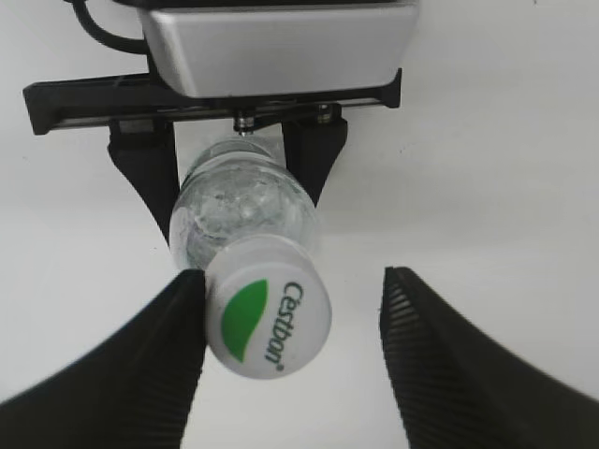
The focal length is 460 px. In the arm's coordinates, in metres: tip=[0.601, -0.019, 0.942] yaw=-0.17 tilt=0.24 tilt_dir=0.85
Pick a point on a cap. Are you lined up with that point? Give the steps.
Cap: pixel (270, 312)
Going straight down, the gripper lands at: (297, 303)
Error right in the image ≈ -0.008 m
Error up in the image ≈ 0.003 m
Image right, in the arm's axes = (cos(yaw), sin(yaw)) = (cos(-0.17), sin(-0.17)) = (0.986, -0.169)
Image up, in the arm's axes = (-sin(yaw), cos(yaw)) = (0.169, 0.986)
Move = error right × image right + error up × image up = -0.008 × (0.986, -0.169) + 0.003 × (0.169, 0.986) = (-0.007, 0.004) m
Goal = tip + move = (0.601, -0.019) + (-0.007, 0.004) = (0.594, -0.015) m
Length of the move = √((-0.007)² + 0.004²) = 0.008 m
Lined up (within 0.02 m)? 0.008 < 0.02, so yes
